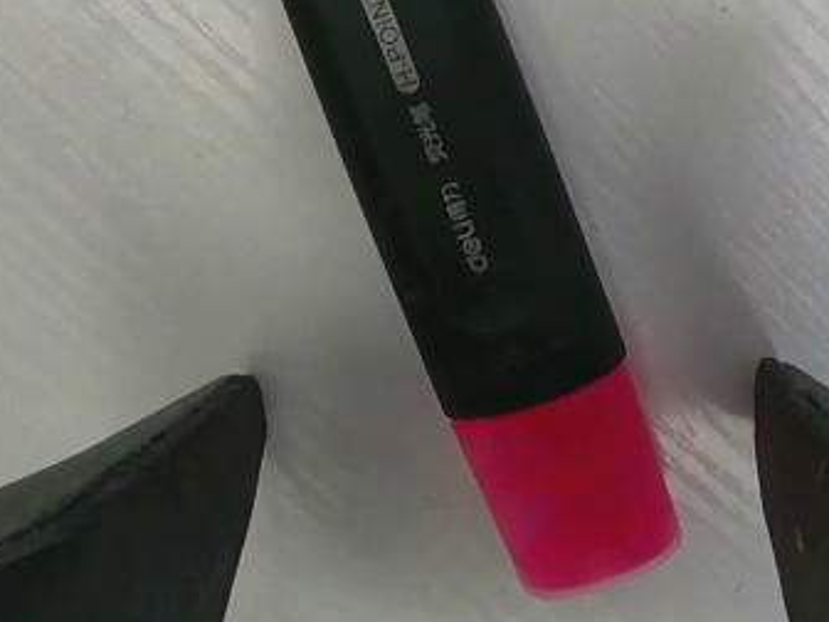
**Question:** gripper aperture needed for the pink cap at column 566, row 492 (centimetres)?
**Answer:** ~2.6 centimetres

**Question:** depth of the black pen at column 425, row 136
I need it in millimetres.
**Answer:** ~123 millimetres

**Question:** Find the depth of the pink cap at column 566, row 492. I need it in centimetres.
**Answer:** ~13.8 centimetres

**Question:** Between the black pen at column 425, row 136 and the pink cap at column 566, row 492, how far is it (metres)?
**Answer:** ~0.054 metres

